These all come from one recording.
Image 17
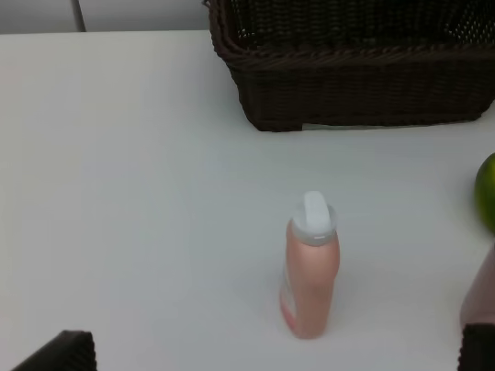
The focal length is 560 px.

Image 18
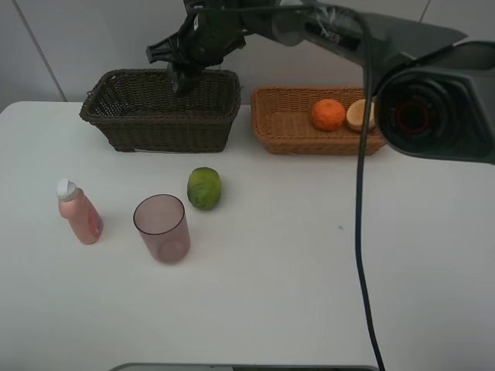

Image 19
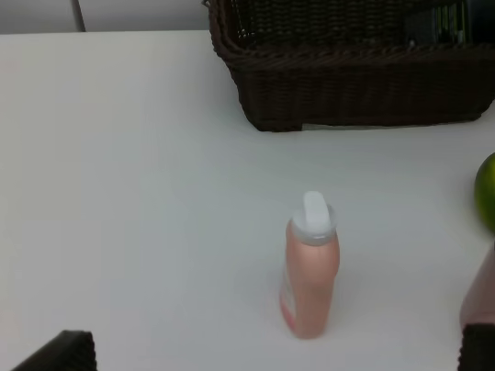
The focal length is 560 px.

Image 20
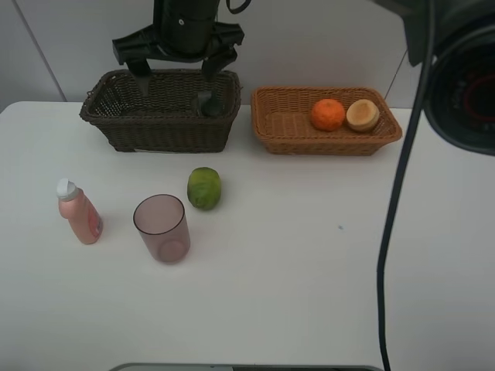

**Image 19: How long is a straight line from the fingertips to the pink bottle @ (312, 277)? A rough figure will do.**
Distance from the fingertips to the pink bottle @ (312, 277): 22 cm.

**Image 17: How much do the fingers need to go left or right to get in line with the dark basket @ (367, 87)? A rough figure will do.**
Measured left/right from the fingertips, the dark basket @ (367, 87) sits 9 cm to the right.

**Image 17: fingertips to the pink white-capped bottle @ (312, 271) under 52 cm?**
yep

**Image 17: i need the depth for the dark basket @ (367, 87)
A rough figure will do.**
The dark basket @ (367, 87) has a depth from the camera of 49 cm.

